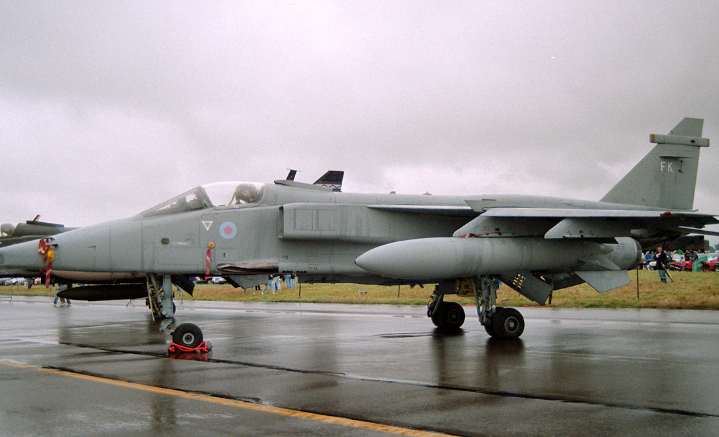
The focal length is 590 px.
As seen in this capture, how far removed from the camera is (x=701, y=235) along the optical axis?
42.6ft

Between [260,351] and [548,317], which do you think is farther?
[548,317]

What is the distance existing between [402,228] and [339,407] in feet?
22.6

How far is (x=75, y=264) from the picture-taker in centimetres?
1000

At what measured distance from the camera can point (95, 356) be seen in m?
9.85

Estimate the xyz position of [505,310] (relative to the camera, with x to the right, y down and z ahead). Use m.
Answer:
(3.01, 1.90, 12.23)

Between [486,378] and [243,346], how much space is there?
214 inches

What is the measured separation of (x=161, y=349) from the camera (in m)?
11.0

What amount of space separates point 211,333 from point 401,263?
6.15 metres

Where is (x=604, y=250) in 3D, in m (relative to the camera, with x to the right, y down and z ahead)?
(5.07, 0.67, 12.32)

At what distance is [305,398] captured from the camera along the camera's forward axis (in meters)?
6.17

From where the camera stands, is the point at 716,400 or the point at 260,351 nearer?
the point at 716,400

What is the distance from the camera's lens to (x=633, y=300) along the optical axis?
2106cm

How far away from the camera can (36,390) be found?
661 cm

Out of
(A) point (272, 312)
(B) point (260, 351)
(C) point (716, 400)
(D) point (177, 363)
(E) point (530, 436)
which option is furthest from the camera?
(A) point (272, 312)

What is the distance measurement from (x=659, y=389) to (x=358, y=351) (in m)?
4.96

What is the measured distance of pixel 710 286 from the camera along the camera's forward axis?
4.41 meters

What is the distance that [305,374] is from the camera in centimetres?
773

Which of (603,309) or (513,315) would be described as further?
(603,309)

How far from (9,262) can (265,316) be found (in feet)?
34.9

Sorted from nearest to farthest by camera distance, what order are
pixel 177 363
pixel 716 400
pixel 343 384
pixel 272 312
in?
1. pixel 716 400
2. pixel 343 384
3. pixel 177 363
4. pixel 272 312

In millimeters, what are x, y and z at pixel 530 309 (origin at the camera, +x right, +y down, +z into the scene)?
(6217, 3311, 21632)

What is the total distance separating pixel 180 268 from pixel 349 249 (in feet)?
10.9
